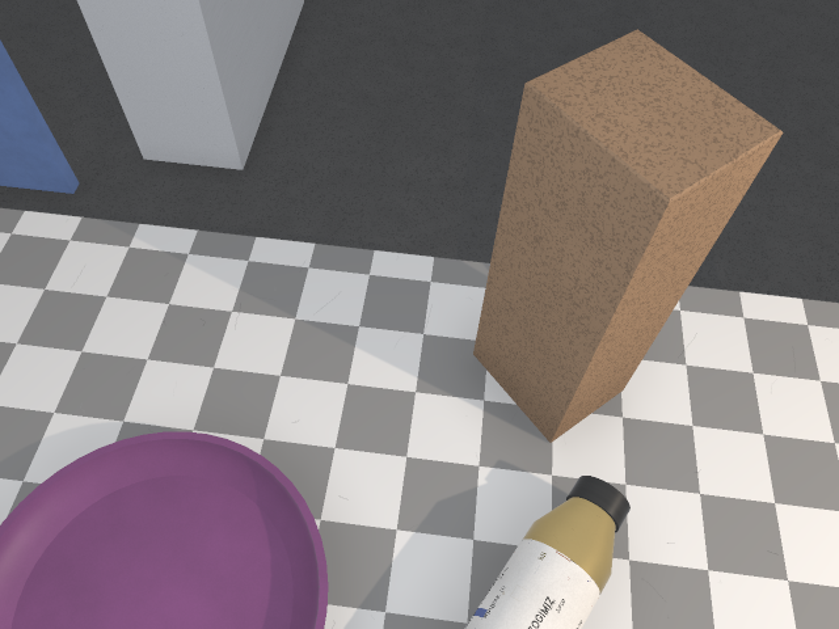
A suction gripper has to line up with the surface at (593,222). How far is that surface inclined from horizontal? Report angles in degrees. ~90 degrees
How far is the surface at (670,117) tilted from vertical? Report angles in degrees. ~90 degrees
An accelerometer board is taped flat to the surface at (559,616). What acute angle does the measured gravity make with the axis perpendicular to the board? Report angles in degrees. ~26 degrees
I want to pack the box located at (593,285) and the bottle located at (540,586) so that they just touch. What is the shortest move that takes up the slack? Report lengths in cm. ~3 cm
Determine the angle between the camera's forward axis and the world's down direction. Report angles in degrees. ~33 degrees
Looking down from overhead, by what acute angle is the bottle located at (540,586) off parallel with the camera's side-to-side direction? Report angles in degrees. ~54 degrees
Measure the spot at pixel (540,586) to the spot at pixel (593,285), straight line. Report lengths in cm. ~14 cm
